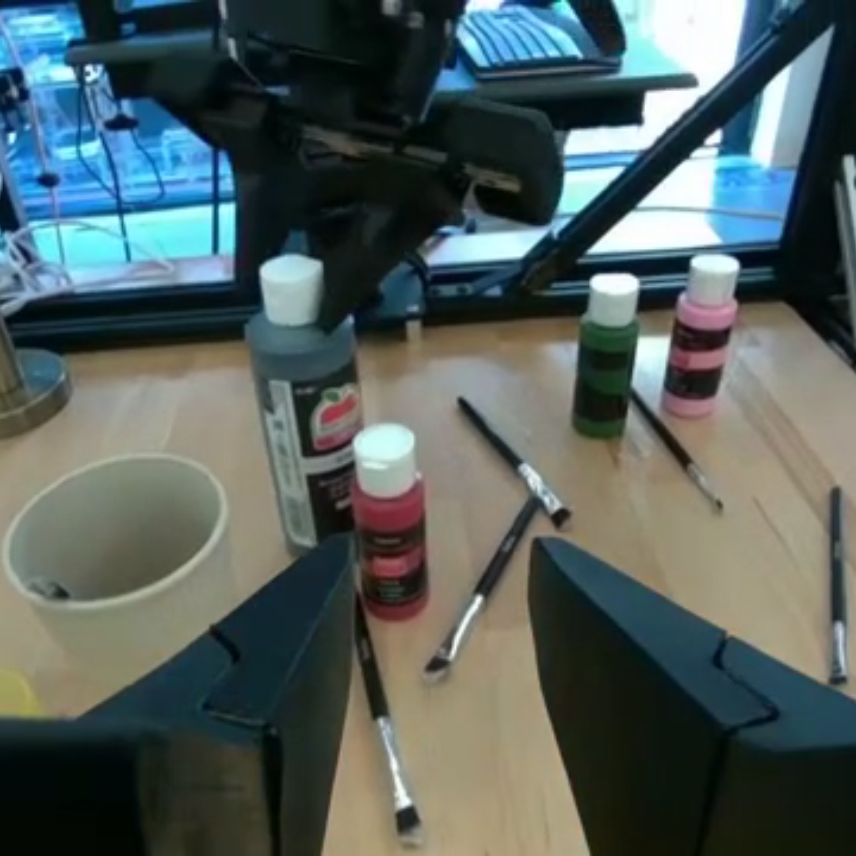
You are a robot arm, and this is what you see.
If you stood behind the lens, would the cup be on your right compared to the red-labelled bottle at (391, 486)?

no

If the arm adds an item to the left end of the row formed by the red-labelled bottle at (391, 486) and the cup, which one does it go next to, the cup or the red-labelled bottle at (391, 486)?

the cup

